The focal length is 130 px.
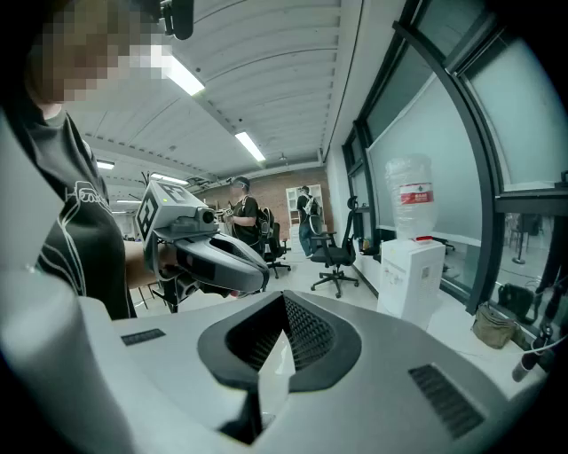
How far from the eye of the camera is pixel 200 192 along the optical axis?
470.2cm

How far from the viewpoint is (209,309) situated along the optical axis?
6.8 centimetres

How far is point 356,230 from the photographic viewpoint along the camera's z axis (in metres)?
2.881

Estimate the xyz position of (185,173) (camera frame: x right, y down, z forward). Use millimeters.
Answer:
(-2857, -1489, 3240)

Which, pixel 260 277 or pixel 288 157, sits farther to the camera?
pixel 288 157

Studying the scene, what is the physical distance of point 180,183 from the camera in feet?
11.281

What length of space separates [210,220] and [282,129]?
3.027 meters

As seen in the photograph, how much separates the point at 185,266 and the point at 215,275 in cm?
4.0

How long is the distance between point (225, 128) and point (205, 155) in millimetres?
1332

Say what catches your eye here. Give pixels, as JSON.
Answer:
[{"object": "dispenser", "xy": [410, 274]}]

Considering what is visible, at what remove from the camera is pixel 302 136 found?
2.828 m

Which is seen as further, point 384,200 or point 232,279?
point 384,200

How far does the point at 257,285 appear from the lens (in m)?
0.123

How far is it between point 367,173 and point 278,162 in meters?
2.909

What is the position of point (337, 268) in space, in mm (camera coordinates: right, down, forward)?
(759, 615, 1763)

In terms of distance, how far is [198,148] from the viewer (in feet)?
8.141

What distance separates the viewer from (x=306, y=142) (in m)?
3.079

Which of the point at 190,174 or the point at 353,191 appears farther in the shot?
the point at 190,174
